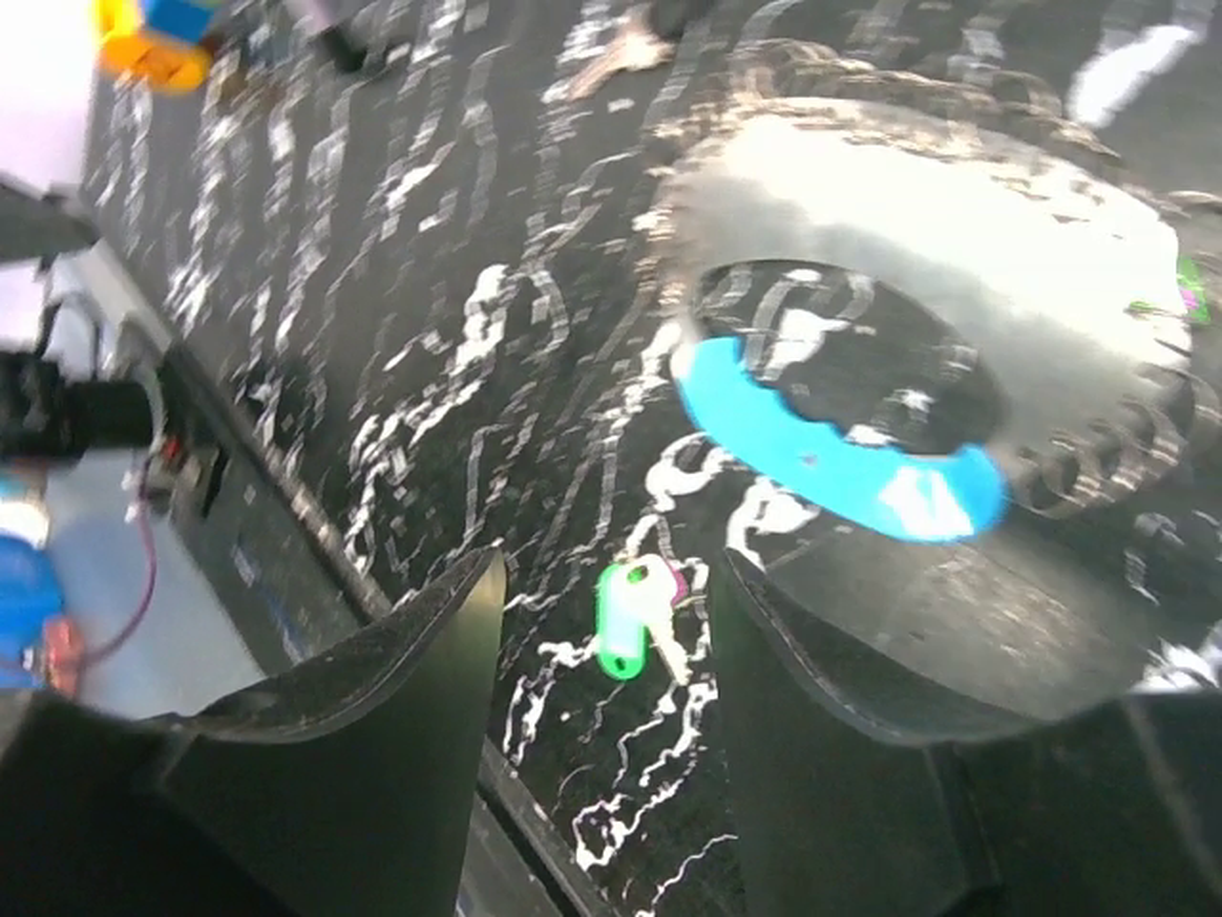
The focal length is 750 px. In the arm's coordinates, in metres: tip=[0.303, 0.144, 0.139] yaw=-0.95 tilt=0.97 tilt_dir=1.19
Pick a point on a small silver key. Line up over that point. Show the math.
Small silver key: at (634, 48)
Where the gripper would land: (841, 499)
Offset right in the picture ≈ -0.087 m
Offset up in the picture ≈ 0.167 m
Picture right, in the arm's axes = (cos(yaw), sin(yaw)) = (cos(-0.95), sin(-0.95)) = (0.582, -0.813)
Picture up, in the arm's axes = (-sin(yaw), cos(yaw)) = (0.813, 0.582)
Move = offset right * picture right + offset up * picture up = -0.087 * (0.582, -0.813) + 0.167 * (0.813, 0.582) = (0.085, 0.168) m
Goal = tip + move = (0.303, 0.144) + (0.085, 0.168) = (0.388, 0.312) m
Distance to move = sqrt(0.085^2 + 0.168^2) = 0.188 m
Already lined up (within 0.02 m)? 0.188 >= 0.02, so no
